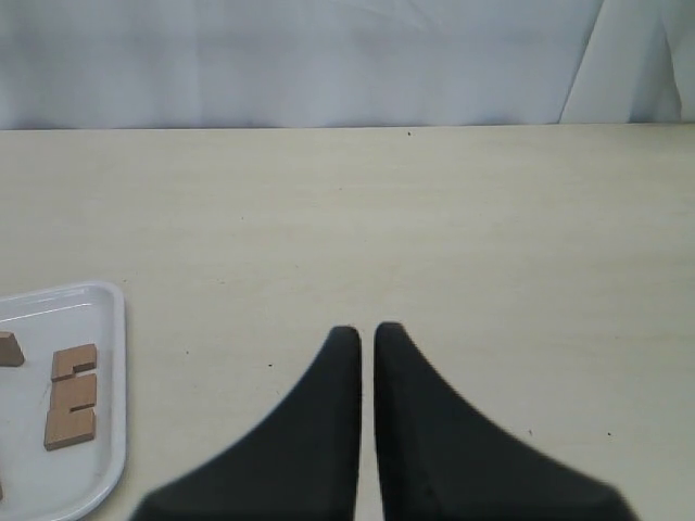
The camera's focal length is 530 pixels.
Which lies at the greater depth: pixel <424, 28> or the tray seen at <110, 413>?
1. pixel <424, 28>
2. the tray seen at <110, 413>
1
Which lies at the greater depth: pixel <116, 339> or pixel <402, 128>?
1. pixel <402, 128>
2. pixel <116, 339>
1
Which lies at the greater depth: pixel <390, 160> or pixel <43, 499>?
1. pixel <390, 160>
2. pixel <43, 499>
1
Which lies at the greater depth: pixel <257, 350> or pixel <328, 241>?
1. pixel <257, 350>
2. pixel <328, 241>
2
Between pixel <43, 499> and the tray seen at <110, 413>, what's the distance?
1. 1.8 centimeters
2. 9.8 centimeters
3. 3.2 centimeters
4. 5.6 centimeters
4
